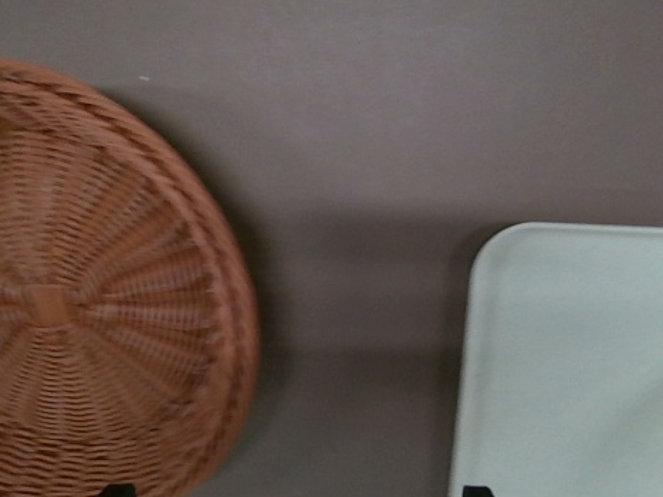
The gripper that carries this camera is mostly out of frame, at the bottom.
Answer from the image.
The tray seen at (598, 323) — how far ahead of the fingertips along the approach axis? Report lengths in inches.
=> 7.4 in.
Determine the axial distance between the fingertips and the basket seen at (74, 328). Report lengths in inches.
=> 8.7 in.
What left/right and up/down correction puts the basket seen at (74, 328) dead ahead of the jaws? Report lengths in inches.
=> Left: 6.8 in, up: 0.3 in.
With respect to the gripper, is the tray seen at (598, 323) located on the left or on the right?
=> Right.
